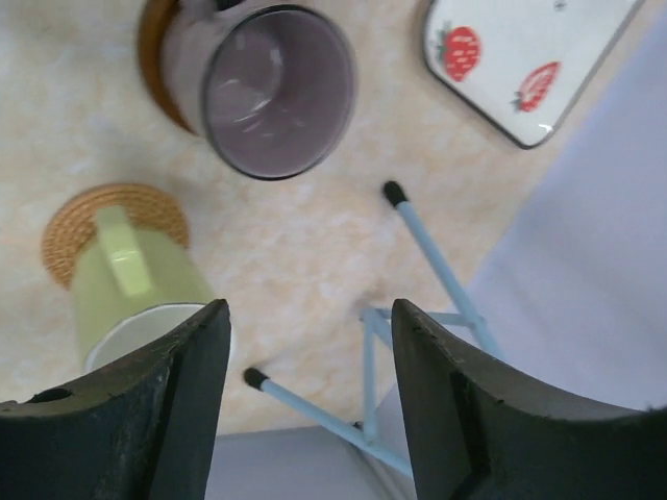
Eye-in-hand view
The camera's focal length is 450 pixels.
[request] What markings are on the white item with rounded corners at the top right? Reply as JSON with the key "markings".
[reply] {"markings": "red fruit-like pictures"}
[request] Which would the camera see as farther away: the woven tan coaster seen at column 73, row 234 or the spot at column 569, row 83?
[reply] spot at column 569, row 83
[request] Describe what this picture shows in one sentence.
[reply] A gripper's two black fingers reach over a speckled surface holding a pale green mug and a grey-purple mug on round tan coasters, a light blue rod frame with black tips, and part of a white item with red fruit-like pictures.
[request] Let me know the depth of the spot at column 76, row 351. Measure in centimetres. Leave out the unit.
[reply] 35.4
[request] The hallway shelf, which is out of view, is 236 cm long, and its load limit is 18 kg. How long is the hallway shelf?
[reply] 236 cm
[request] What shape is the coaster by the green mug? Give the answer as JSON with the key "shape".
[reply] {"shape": "round"}
